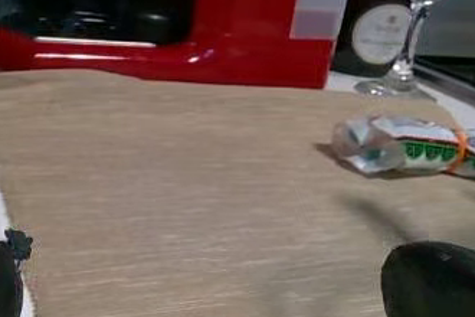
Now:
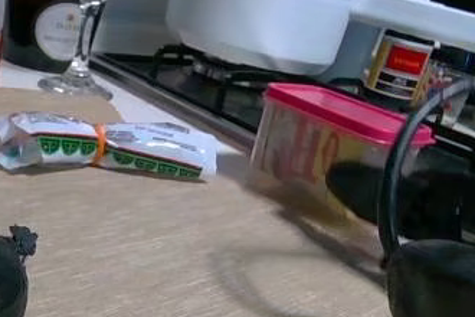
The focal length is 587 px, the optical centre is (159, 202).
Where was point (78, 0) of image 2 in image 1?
[408, 0]
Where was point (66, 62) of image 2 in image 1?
[385, 65]
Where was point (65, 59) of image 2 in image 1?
[382, 63]
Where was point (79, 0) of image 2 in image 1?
[411, 0]
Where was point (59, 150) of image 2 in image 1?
[422, 155]
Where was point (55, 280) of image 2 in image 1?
hidden
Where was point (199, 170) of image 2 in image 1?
out of view
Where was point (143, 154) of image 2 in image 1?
out of view
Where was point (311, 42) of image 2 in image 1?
out of view
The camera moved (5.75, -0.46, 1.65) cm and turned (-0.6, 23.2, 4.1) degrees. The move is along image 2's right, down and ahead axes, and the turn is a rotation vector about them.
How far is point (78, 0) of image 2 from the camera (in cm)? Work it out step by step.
In image 1: (408, 0)
Lens distortion: small
Corrected for the turn = (408, 0) rotated by (0.6, -23.2, -4.1) degrees = (144, 1)
Parallax in x = 144 - 78 = 66 px
Pixels from centre = 144 - 159 = -15 px
Depth = (focal length * move right - pixels from centre * move ahead) / parallax = (587 * 5.75 - (-15) * 1.65) / 66 = (3375.25 - (-24.75)) / 66 = 3400 / 66 = 51.5 cm
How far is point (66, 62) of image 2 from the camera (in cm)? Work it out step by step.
In image 1: (385, 65)
Lens distortion: small
Corrected for the turn = (385, 65) rotated by (0.6, -23.2, -4.1) degrees = (128, 61)
Parallax in x = 128 - 66 = 62 px
Pixels from centre = 128 - 159 = -31 px
Depth = (focal length * move right - pixels from centre * move ahead) / parallax = (587 * 5.75 - (-31) * 1.65) / 62 = (3375.25 - (-51.15)) / 62 = 3426.4 / 62 = 55.3 cm
